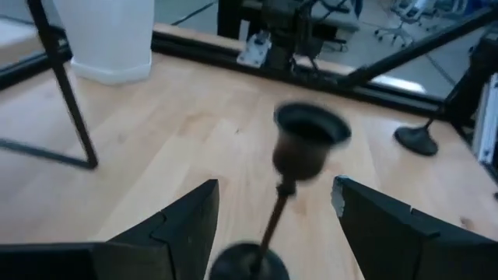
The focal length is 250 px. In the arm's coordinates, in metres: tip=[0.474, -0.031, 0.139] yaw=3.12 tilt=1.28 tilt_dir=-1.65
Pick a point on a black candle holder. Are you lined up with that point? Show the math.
Black candle holder: pixel (313, 131)
Going straight down, the gripper lands at: (274, 186)
Error right in the picture ≈ 0.014 m
Error up in the picture ≈ 0.014 m
Picture right, in the arm's axes = (cos(yaw), sin(yaw)) = (cos(3.12), sin(3.12)) = (-1.000, 0.022)
Picture up, in the arm's axes = (-sin(yaw), cos(yaw)) = (-0.022, -1.000)
Move = error right * picture right + error up * picture up = 0.014 * (-1.000, 0.022) + 0.014 * (-0.022, -1.000) = (-0.014, -0.014) m
Goal = tip + move = (0.474, -0.031) + (-0.014, -0.014) = (0.460, -0.045) m
Length of the move = sqrt((-0.014)^2 + (-0.014)^2) = 0.01980 m
Lined up (within 0.02 m)? 0.01980 < 0.02, so yes
